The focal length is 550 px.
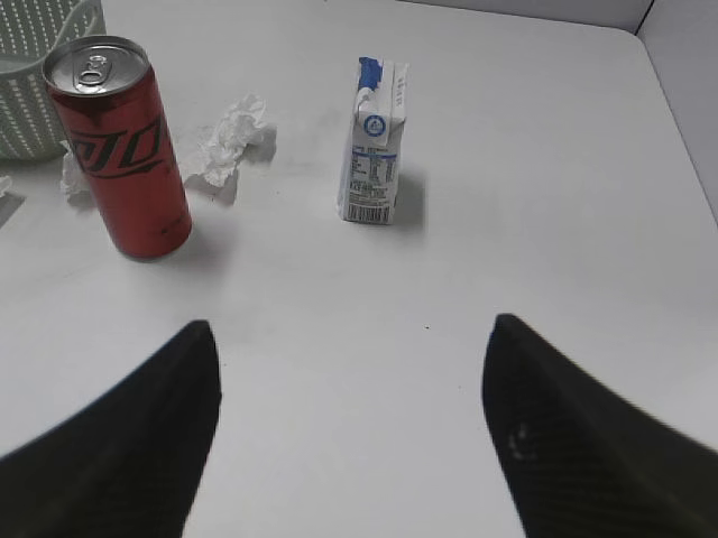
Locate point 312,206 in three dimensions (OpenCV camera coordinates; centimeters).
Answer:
(-3.8, -3.3, 43.1)

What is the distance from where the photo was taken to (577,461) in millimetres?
80

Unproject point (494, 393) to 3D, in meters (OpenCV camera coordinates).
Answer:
(0.028, 0.030, 0.116)

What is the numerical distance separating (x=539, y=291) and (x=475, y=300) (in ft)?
0.161

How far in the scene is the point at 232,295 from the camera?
14.76 inches

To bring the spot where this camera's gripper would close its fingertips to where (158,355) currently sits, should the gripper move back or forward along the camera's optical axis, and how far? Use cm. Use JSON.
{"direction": "back", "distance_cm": 2.1}

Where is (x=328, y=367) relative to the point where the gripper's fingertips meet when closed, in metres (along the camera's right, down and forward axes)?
(-0.020, 0.050, 0.227)

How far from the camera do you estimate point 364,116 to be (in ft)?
1.140

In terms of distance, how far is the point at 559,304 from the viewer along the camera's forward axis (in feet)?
1.284

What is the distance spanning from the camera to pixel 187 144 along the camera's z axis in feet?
1.522

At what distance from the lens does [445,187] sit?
456mm

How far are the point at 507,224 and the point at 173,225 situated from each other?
251 mm

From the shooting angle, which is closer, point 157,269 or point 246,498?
point 246,498

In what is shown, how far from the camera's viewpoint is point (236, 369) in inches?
13.46

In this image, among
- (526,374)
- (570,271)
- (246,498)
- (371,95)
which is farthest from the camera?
(570,271)

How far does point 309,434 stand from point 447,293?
0.138 m

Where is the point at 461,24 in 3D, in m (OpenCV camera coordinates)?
(0.112, -0.251, 0.619)

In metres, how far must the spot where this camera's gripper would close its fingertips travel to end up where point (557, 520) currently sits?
0.050

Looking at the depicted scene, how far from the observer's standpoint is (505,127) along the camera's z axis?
511mm

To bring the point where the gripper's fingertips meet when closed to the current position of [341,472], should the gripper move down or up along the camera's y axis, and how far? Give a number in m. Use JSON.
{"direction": "down", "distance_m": 0.100}

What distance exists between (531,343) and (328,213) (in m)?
0.332

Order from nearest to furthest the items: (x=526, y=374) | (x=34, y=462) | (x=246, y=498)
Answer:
(x=34, y=462) < (x=526, y=374) < (x=246, y=498)

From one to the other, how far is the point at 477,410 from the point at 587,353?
90 millimetres

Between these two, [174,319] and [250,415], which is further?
[174,319]

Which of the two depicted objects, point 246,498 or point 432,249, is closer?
point 246,498

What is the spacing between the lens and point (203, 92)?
50.8 centimetres

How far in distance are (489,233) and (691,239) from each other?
6.40 inches
